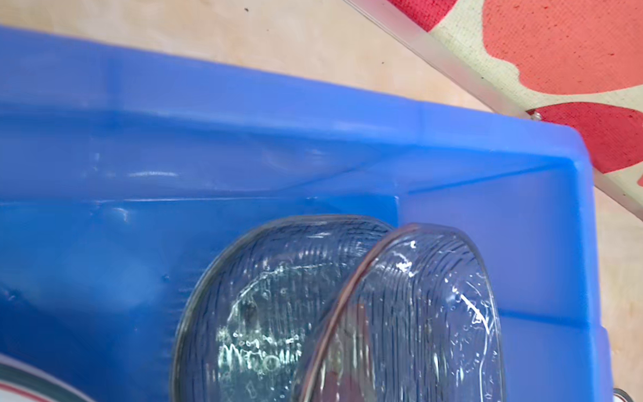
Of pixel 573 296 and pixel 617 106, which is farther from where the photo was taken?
pixel 617 106

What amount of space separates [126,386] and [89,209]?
0.213 ft

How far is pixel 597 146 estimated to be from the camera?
0.435 metres

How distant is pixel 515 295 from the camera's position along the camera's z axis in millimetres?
176

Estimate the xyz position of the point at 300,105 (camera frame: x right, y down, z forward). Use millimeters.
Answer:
(-5, -19, 78)

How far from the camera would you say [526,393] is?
172mm

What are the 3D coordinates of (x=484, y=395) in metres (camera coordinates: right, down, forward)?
(0.078, 0.089, 0.179)

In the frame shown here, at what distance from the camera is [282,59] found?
19.5 cm

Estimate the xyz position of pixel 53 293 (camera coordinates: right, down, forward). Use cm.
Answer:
(-9.6, 3.1, 11.9)

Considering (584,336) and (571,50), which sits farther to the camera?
(571,50)

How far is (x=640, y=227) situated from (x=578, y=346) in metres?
0.441

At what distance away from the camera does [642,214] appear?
0.553m

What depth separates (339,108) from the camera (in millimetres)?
85

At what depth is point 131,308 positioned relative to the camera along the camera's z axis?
0.134 meters

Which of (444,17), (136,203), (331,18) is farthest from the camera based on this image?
(444,17)

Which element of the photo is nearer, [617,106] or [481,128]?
[481,128]

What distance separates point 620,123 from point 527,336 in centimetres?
32.3

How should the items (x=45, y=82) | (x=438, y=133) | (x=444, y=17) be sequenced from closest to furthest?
(x=45, y=82), (x=438, y=133), (x=444, y=17)

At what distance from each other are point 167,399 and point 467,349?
0.459ft

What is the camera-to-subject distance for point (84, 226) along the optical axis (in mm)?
127

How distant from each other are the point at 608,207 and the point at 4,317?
1.755ft

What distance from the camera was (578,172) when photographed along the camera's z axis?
0.159m

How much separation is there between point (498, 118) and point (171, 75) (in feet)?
0.346
